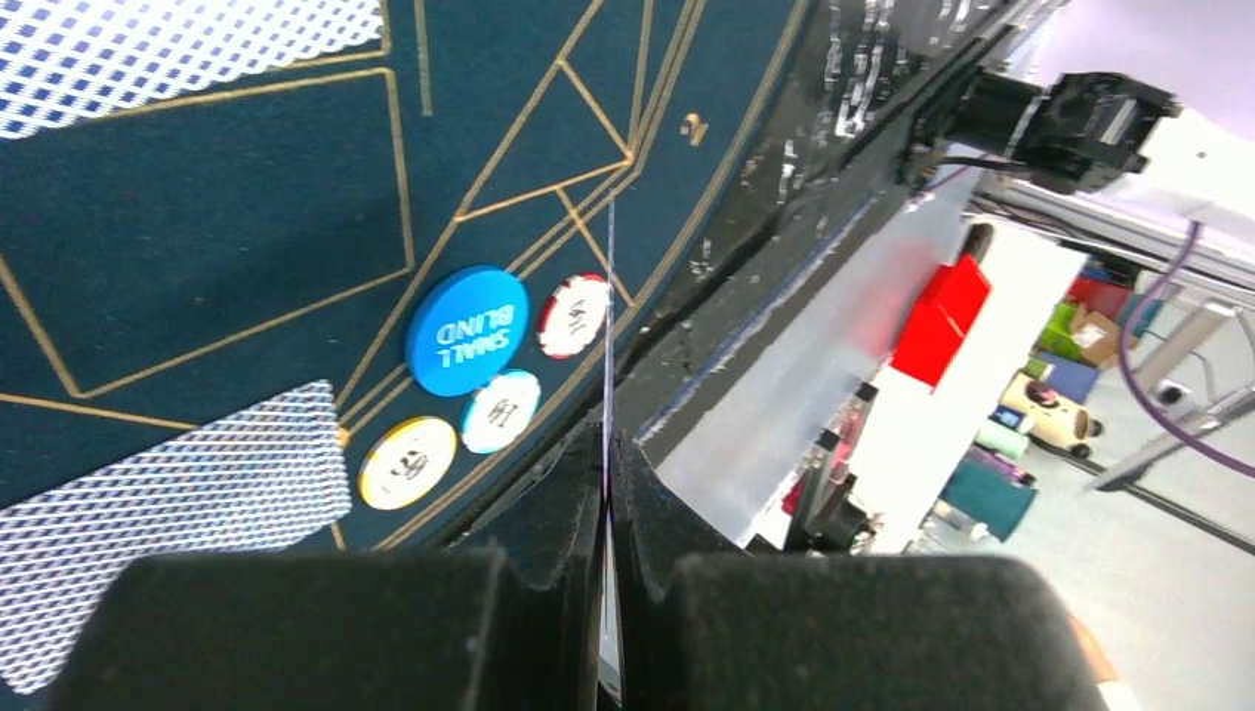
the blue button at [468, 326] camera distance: 8.8 inches.
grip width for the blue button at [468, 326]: 1.9 inches.
